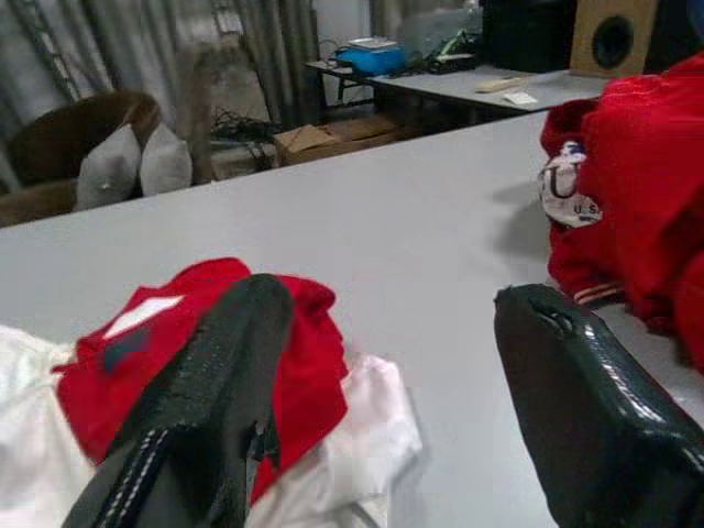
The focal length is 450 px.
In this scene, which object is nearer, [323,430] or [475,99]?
[323,430]

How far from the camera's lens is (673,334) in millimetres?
281

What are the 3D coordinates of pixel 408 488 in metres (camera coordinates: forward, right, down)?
(0.224, 0.027, 0.113)

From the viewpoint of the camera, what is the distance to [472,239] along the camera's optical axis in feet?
1.357

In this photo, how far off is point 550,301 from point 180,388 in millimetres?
65

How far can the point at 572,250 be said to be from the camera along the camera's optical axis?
1.157ft

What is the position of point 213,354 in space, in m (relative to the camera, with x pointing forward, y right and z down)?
(0.068, -0.021, 0.014)

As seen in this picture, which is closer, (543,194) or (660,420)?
(660,420)

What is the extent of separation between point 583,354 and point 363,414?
19.4 centimetres

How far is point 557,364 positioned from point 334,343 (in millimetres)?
168

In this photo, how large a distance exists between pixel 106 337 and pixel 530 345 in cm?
24.6

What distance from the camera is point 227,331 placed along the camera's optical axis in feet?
0.240

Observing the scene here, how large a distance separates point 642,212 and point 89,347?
343 millimetres

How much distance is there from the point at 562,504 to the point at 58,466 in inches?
8.81

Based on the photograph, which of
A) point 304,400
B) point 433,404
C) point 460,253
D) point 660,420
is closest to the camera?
point 660,420

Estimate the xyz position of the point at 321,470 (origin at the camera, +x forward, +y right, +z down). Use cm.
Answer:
(22.2, -1.7, 10.3)

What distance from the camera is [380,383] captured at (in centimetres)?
26.7

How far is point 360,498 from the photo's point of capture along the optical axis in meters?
0.215

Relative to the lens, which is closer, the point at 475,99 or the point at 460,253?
the point at 460,253

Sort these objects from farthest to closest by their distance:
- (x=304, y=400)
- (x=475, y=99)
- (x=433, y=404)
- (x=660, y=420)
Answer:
(x=475, y=99) > (x=433, y=404) > (x=304, y=400) > (x=660, y=420)

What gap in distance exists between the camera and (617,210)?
0.293 m

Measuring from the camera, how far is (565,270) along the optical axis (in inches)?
13.64

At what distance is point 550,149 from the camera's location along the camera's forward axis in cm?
42.6
